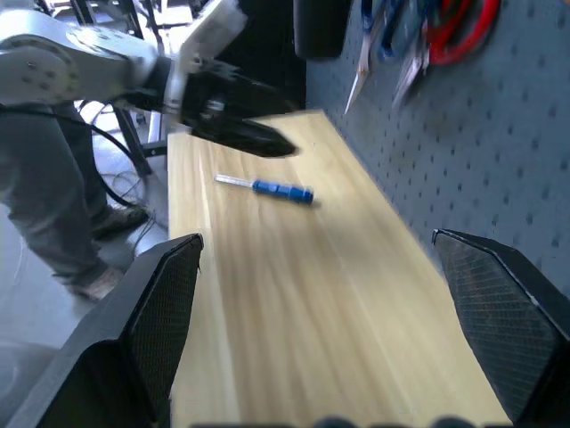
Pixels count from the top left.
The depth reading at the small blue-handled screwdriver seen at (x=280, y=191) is 46.0 cm.
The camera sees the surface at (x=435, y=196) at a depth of 34.7 cm.
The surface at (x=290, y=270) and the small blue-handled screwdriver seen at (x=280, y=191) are 12.3 cm apart.
